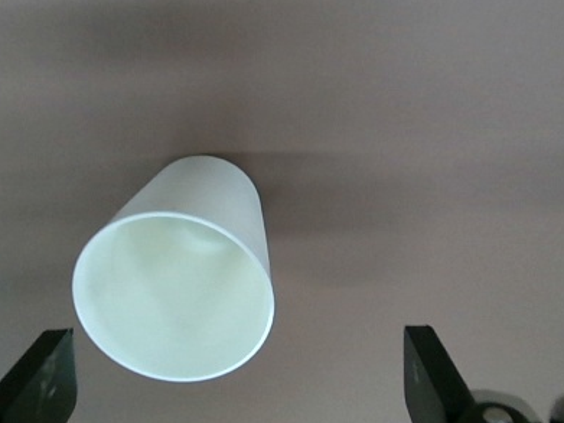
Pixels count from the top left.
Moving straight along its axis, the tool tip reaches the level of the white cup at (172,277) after four inches.
